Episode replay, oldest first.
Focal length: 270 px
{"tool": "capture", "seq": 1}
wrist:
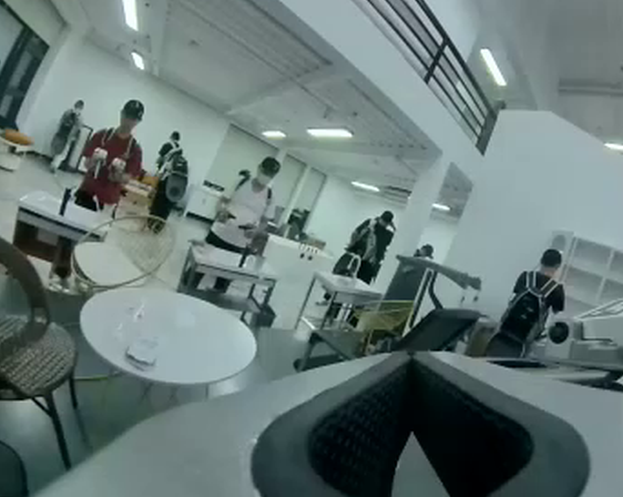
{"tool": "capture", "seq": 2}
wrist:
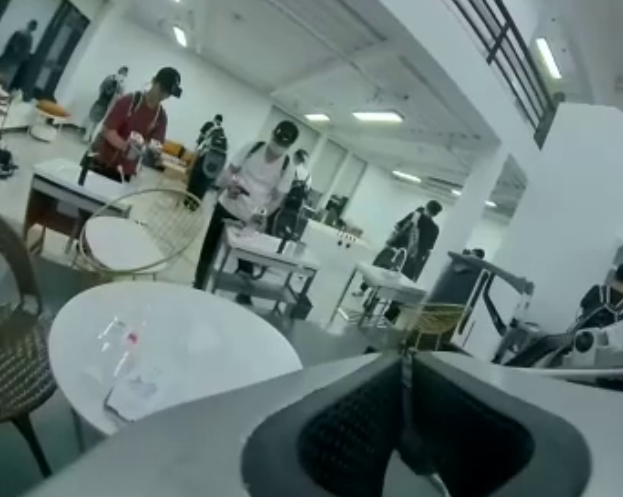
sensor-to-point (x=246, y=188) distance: 7 feet
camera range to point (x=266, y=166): 7 feet
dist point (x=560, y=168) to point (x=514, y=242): 4 feet
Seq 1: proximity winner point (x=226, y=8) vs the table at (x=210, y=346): the table at (x=210, y=346)
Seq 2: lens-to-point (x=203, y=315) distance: 2 feet
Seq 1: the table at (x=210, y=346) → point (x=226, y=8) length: 10 feet
